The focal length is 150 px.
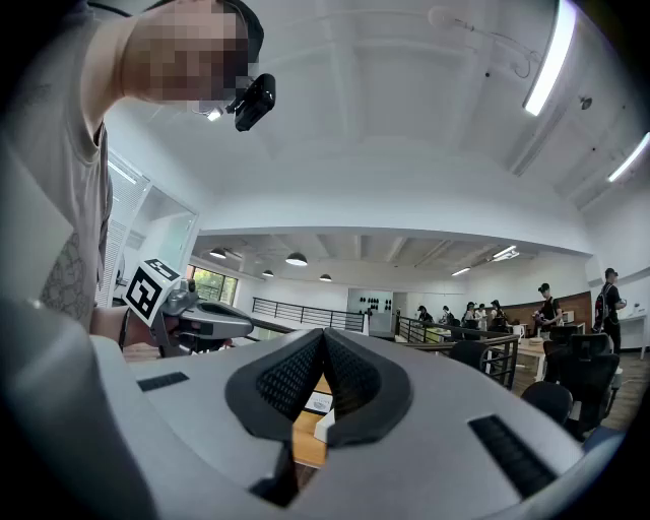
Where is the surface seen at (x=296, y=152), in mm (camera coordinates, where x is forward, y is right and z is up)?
(2277, -489, 1734)

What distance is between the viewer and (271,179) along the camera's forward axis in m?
2.223

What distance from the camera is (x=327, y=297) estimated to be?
20.343ft

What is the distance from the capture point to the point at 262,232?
80.79 inches

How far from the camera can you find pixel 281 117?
1753 mm

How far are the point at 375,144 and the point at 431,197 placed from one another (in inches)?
47.70

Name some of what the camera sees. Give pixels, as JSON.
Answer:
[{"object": "box", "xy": [326, 426]}]

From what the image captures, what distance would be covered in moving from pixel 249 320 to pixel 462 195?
2.382m

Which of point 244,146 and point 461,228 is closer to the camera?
point 461,228

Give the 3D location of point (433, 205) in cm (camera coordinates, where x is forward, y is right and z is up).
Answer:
(151.6, 125.0, 58.1)

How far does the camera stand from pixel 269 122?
1.807m

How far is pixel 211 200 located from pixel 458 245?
6.249 m

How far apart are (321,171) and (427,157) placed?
5.111ft

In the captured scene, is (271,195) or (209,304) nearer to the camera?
(209,304)

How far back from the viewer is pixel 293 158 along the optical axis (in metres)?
2.255

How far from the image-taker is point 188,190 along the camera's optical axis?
187.4 cm

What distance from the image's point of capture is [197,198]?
81.62 inches
